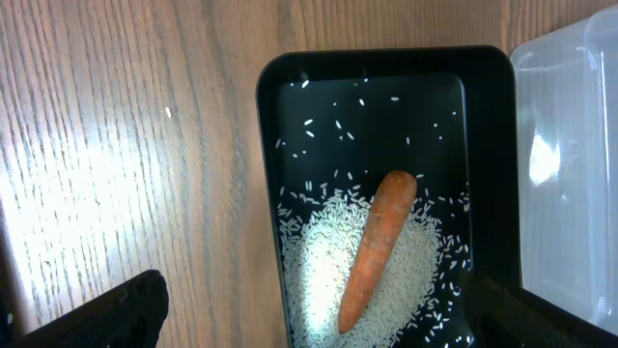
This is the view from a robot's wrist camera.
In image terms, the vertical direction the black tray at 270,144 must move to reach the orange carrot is down.
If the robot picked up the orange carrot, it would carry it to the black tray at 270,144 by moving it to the left in the frame.
